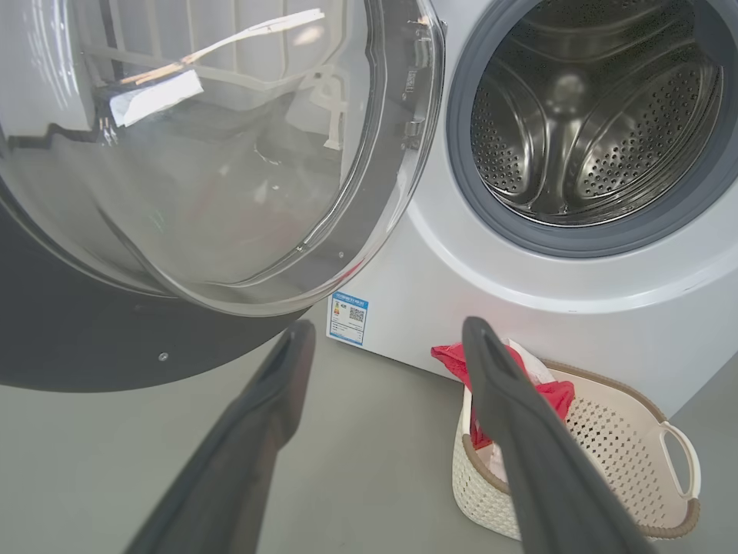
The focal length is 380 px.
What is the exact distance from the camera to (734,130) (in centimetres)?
34.5

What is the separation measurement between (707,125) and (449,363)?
416 mm

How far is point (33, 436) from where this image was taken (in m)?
0.512

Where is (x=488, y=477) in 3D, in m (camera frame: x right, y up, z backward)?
(0.129, -0.217, -0.399)

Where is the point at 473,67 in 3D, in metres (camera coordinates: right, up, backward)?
(0.118, 0.235, -0.403)

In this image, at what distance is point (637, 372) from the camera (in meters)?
0.514

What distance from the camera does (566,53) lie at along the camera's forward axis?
602mm

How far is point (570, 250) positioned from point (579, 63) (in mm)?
377

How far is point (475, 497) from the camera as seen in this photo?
437 millimetres

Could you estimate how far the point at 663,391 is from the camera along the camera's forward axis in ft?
1.693

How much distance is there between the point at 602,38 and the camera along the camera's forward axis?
54.9 centimetres

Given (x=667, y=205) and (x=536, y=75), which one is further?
(x=536, y=75)

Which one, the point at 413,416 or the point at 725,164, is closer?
the point at 725,164

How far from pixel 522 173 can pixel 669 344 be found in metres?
0.430

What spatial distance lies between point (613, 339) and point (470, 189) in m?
0.290

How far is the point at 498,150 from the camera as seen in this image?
746 mm

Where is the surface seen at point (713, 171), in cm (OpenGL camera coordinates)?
(37.5, 11.4, -37.1)

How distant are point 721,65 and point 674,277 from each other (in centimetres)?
24.1

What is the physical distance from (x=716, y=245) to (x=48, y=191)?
1.984 ft

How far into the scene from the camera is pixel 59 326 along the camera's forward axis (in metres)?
0.216

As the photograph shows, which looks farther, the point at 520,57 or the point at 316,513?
the point at 520,57
